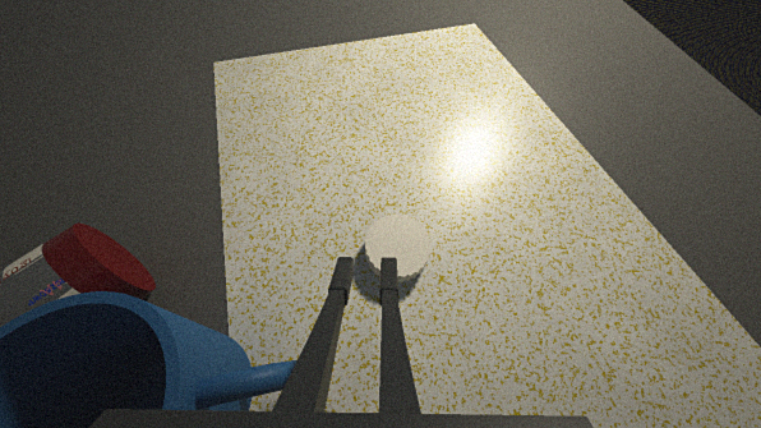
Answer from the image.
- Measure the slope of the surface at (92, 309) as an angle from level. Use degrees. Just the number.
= 86
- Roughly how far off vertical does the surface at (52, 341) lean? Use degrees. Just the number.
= 3
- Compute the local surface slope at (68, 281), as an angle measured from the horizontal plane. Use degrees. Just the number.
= 32
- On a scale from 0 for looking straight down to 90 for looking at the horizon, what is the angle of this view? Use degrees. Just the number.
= 27
